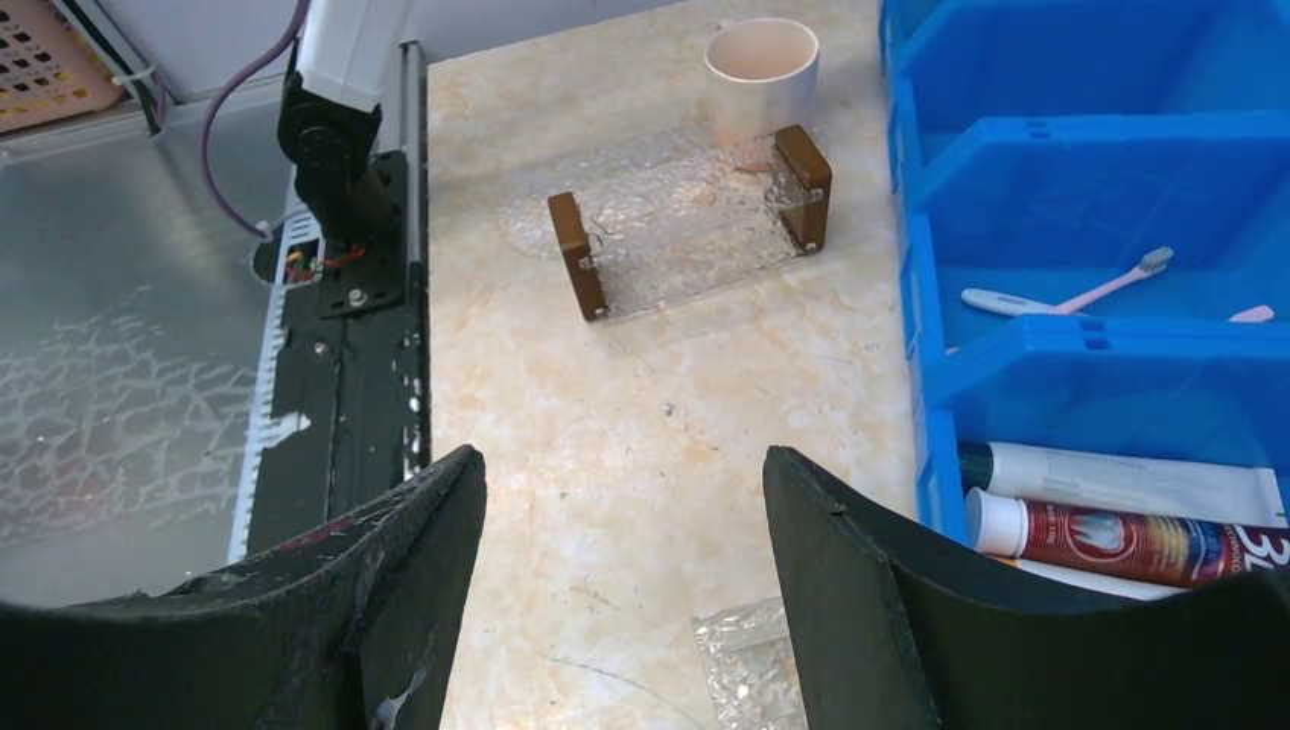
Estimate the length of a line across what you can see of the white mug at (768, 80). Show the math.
Physical size ≈ 8.0 cm
Opposite edges: (708, 84), (816, 77)
Apparent size = √((816 − 708)² + (84 − 77)²) = 108 px
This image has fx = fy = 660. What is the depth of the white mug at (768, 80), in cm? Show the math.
Distance = focal length × physical size / apparent size = 660 × 8.0 / 108 = 48.9 cm
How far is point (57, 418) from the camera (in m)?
0.504
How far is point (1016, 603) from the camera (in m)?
0.061
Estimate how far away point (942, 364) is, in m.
0.355
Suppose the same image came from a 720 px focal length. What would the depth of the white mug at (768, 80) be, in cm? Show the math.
Distance = focal length × physical size / apparent size = 720 × 8.0 / 108 = 53.3 cm
